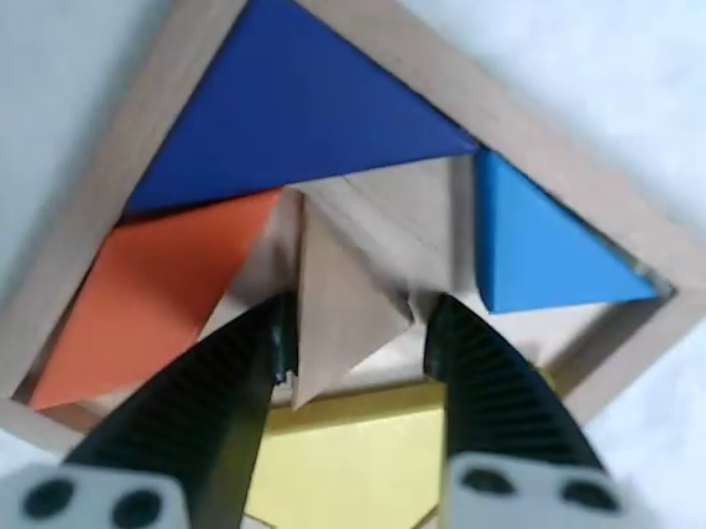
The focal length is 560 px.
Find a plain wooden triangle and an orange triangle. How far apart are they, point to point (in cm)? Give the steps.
Plain wooden triangle: at (341, 294), depth ≈ 12.1 cm
Orange triangle: at (156, 294), depth ≈ 11.7 cm
Gap across the image ≈ 3.9 cm
Depth gap = 12.1 - 11.7 = 0.4 cm
Straight-line distance = √(gap across the image² + depth gap²) = √(3.9² + 0.4²) = 3.9 cm
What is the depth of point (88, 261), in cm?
11.5
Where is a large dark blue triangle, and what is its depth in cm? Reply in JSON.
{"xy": [286, 109], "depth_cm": 10.3}
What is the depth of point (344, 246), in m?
0.12
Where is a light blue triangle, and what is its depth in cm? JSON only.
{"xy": [532, 244], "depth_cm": 11.3}
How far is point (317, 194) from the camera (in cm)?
11.5
